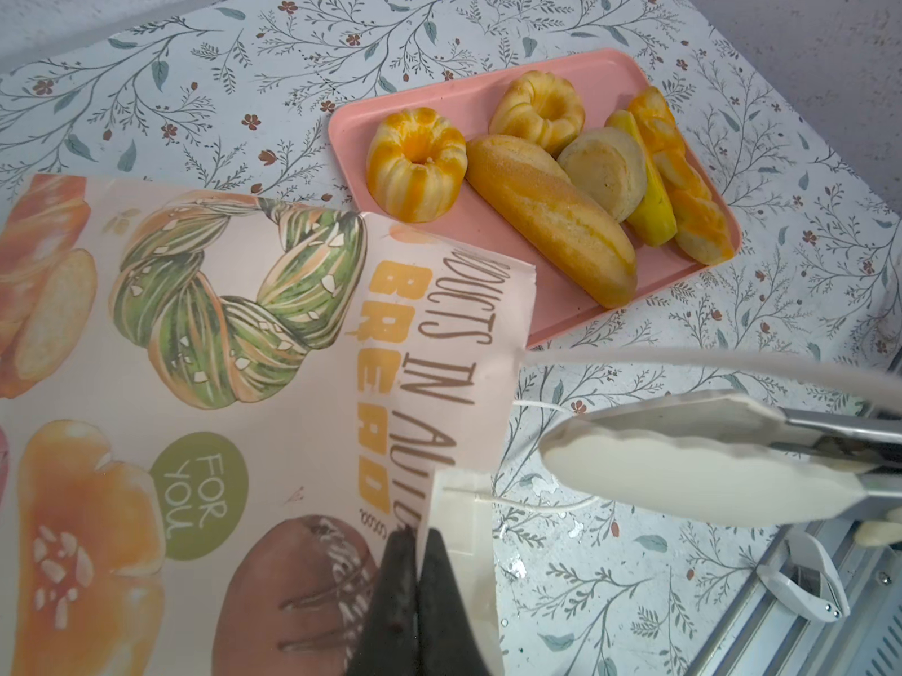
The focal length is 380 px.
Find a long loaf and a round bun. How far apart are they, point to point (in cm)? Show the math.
Long loaf: at (549, 216), depth ≈ 32.7 cm
Round bun: at (602, 169), depth ≈ 33.1 cm
Offset across the image ≈ 6.2 cm
Depth offset = 33.1 - 32.7 = 0.4 cm
Straight-line distance = √(offset across the image² + depth offset²) = √(6.2² + 0.4²) = 6.2 cm
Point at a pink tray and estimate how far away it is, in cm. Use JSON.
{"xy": [555, 310], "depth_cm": 35.3}
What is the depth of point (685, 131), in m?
0.454
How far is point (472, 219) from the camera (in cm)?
36.5
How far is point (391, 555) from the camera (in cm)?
8.2
